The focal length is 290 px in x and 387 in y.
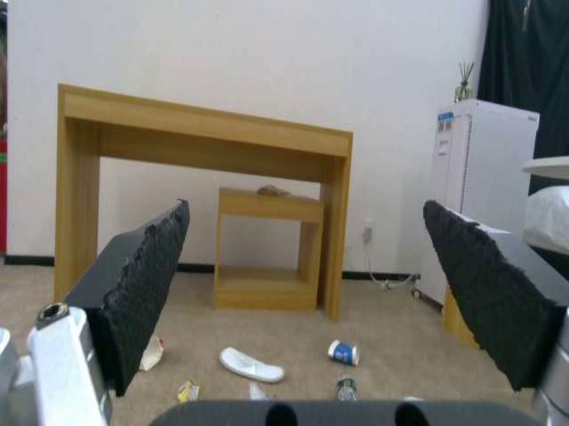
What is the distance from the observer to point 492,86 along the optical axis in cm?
233.2

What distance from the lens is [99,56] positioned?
1744mm

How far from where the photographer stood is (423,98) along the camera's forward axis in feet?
7.381

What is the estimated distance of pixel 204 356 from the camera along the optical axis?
1120 mm

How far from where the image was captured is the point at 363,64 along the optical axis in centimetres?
210.8

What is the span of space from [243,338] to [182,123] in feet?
2.551

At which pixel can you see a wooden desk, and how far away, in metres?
[202, 128], 1.323 metres

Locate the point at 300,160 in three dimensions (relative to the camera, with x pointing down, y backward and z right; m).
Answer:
(-0.246, -1.757, 0.091)

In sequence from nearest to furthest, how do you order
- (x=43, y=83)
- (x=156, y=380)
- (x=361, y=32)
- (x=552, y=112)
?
(x=156, y=380), (x=43, y=83), (x=361, y=32), (x=552, y=112)

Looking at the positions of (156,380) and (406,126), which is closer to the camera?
(156,380)

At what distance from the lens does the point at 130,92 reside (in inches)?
70.67

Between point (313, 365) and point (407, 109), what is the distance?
173.1cm

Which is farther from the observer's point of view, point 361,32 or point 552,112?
point 552,112

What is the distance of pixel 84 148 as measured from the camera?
4.504ft

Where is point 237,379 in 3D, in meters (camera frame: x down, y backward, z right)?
(0.446, -1.020, -0.173)

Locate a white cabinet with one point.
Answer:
(483,177)

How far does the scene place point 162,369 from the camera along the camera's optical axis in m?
1.021

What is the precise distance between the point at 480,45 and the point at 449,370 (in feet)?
6.883

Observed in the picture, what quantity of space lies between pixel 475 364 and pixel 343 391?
0.768 m
